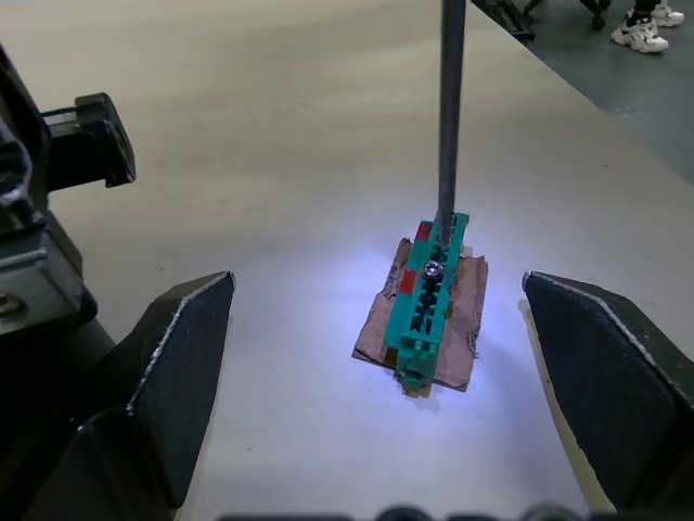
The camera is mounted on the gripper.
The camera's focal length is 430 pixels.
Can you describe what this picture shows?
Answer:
Between two black gripper fingers, a thin metal rod reaches down to a green plastic piece with red parts, which sits on a brown scrap on a pale tabletop, with someone's white shoes visible in the background.
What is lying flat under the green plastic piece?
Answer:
A piece of brown cardboard or paper
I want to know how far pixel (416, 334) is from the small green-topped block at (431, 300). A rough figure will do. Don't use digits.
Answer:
Twelve millimetres
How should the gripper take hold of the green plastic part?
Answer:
Grip it gently by its long sides
